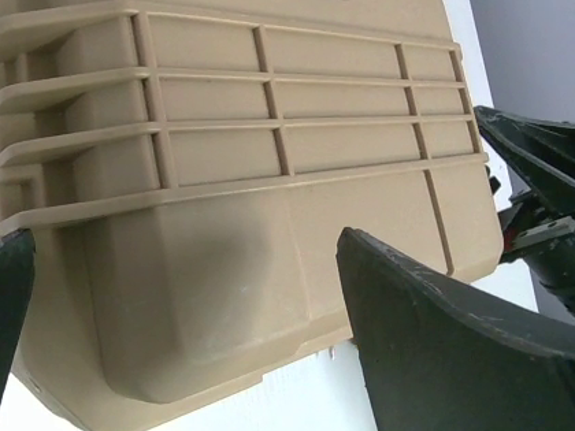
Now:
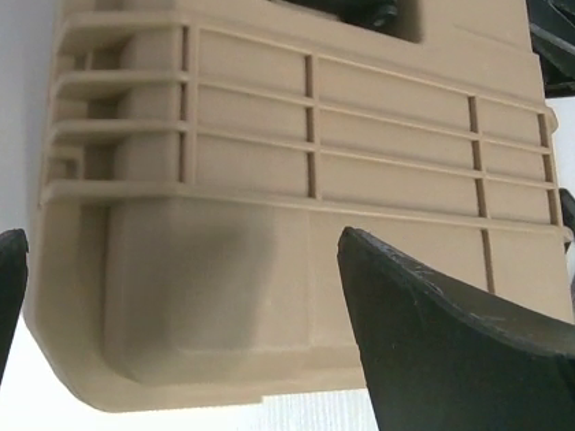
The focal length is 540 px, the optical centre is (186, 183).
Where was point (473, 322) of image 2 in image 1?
on the gripper
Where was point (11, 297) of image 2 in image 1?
on the gripper
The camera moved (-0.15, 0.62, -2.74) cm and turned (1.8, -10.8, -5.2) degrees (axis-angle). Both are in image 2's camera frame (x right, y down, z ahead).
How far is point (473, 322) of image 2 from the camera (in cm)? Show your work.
In image 1: it moves with the camera, so can't triangulate
Depth ≈ 8.2 cm
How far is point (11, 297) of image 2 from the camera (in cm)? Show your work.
In image 1: it moves with the camera, so can't triangulate
Depth ≈ 13.9 cm
